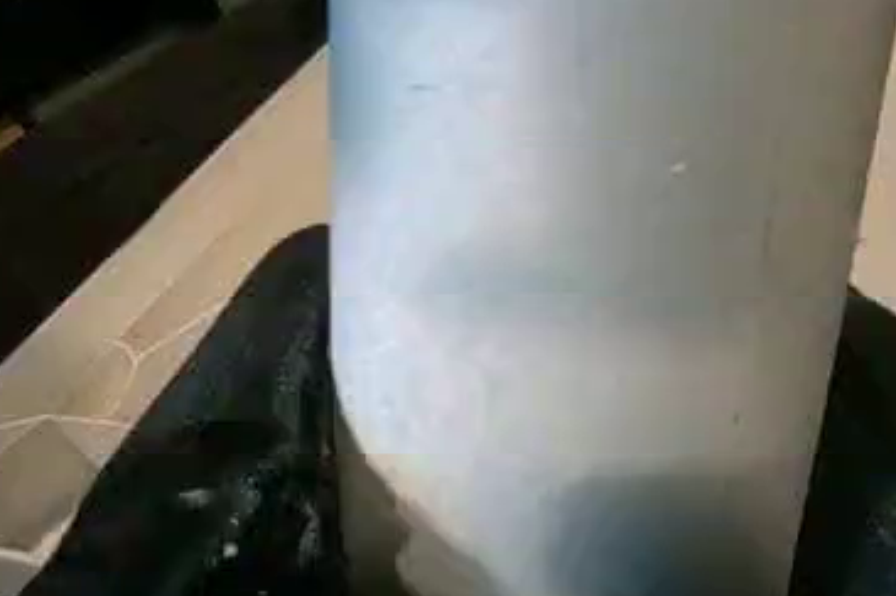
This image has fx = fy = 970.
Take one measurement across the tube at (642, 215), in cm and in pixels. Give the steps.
Actual span ≈ 3.8 cm
Edges: (335, 215), (857, 215)
Span in the image = 857 - 335 = 522 px
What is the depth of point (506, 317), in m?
0.07
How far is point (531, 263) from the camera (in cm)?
6.3
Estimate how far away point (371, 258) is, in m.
0.07
